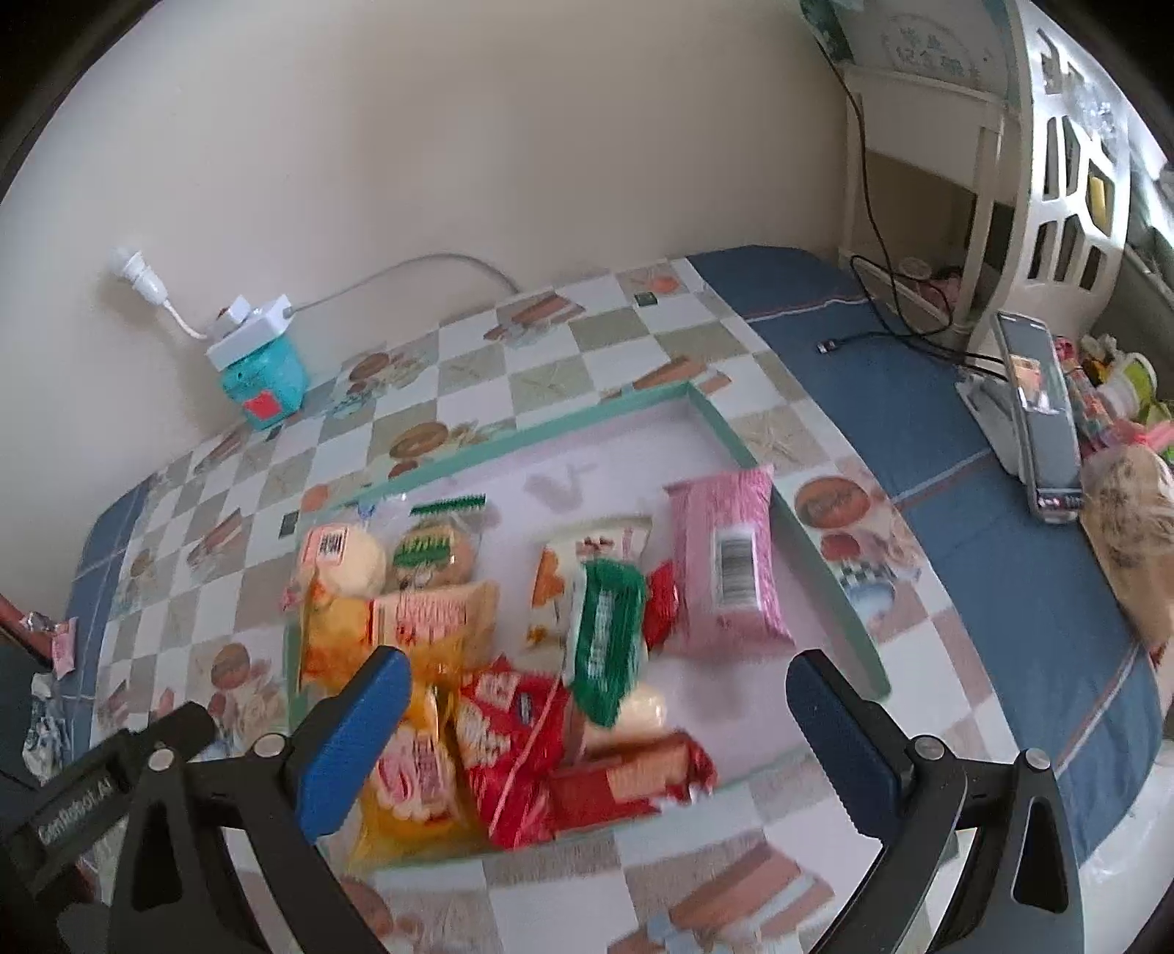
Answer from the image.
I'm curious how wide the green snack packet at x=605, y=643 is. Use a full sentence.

The width of the green snack packet at x=605, y=643 is 2.6 centimetres.

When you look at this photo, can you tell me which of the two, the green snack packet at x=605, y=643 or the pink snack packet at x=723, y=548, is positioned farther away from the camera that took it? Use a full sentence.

Between the green snack packet at x=605, y=643 and the pink snack packet at x=723, y=548, the greater distance from the camera belongs to the pink snack packet.

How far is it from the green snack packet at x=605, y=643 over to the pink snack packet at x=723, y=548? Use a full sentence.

The actual distance between the green snack packet at x=605, y=643 and the pink snack packet at x=723, y=548 is close to 8.3 centimetres.

